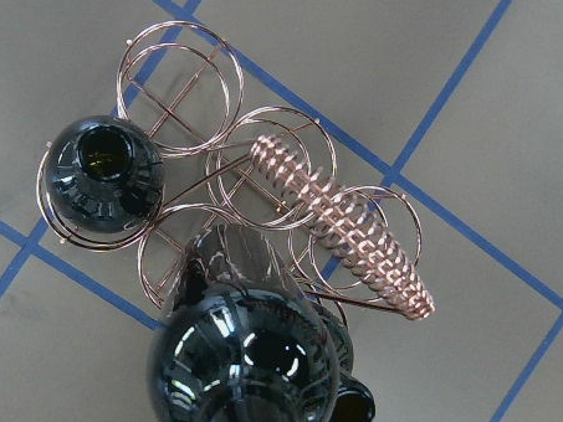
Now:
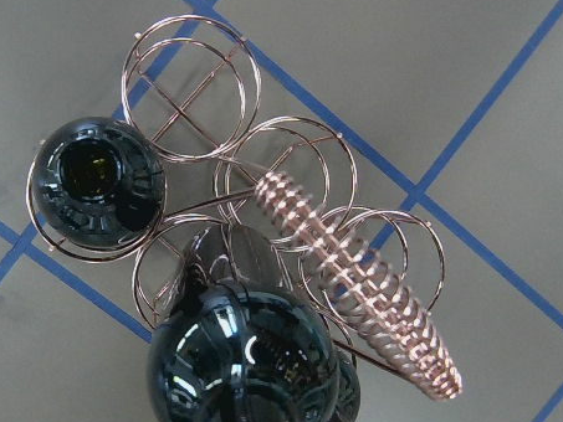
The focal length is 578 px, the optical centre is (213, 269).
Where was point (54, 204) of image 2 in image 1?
[67, 195]
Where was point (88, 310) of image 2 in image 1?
[96, 304]
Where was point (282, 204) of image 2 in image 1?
[273, 161]
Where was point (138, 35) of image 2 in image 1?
[129, 41]
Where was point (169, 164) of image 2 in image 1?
[164, 159]
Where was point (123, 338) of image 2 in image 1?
[130, 327]
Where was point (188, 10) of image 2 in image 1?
[170, 18]
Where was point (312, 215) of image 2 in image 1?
[298, 167]
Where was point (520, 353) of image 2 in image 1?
[499, 316]
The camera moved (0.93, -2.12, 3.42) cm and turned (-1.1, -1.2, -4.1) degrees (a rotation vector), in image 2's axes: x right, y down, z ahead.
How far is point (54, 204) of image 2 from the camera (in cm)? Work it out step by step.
Match in image 1: (67, 195)
Lens distortion: small
With the camera's turn undone = (67, 195) rotated by (1.1, 1.2, 4.1) degrees = (85, 174)
Disparity in x = 85 - 54 = 31 px
Pixels from centre = 85 - 213 = -128 px
Depth = (focal length * move right - pixels from centre * move ahead) / disparity = (578 * 0.93 - (-128) * 3.42) / 31 = (537.54 - (-437.76)) / 31 = 975.3 / 31 = 31.5 cm
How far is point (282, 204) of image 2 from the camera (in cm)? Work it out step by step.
Match in image 1: (273, 161)
Lens distortion: small
With the camera's turn undone = (273, 161) rotated by (1.1, 1.2, 4.1) degrees = (294, 154)
Disparity in y = 154 - 204 = -50 px
Pixels from centre = 154 - 269 = -115 px
Depth = (focal length * move down - pixels from centre * move ahead) / disparity = (578 * (-2.12) - (-115) * 3.42) / (-50) = (-1225.36 - (-393.3)) / (-50) = -832.06 / (-50) = 16.6 cm
